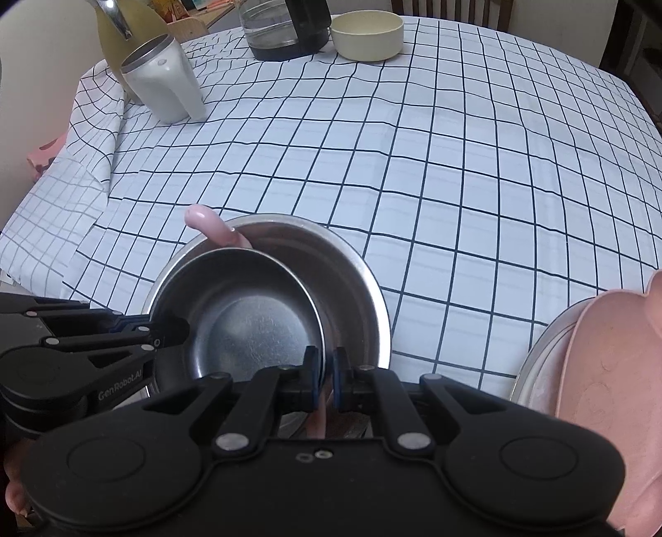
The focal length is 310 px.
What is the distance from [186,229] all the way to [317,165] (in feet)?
0.503

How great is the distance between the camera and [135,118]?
1.419ft

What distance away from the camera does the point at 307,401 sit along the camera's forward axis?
0.093 meters

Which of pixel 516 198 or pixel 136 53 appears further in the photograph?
pixel 136 53

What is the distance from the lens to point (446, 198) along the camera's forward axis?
26.2 cm

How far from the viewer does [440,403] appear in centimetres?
7.4

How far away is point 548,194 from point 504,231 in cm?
7.9

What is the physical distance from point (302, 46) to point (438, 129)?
0.884 ft

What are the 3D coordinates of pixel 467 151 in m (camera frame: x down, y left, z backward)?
(-0.137, -0.149, -0.277)

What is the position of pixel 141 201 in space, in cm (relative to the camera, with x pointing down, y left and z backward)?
(-10.5, 23.7, -33.9)

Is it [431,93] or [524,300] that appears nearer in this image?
[524,300]

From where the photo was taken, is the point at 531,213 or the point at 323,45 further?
the point at 323,45

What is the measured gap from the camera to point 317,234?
0.179 meters

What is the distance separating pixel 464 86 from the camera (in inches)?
12.46

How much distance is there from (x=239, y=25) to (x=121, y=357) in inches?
35.30

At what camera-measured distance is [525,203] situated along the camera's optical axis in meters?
0.246

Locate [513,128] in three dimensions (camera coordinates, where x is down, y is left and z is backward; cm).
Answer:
(-18.2, -22.2, -27.9)

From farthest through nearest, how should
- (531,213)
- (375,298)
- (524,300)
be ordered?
(531,213) > (524,300) > (375,298)

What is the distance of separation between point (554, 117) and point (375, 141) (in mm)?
261

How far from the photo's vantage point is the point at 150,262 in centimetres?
29.8

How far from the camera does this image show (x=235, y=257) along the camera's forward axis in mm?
167

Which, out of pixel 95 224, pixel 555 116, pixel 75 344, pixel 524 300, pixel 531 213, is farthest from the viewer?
pixel 95 224

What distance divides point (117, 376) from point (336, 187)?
0.806 ft
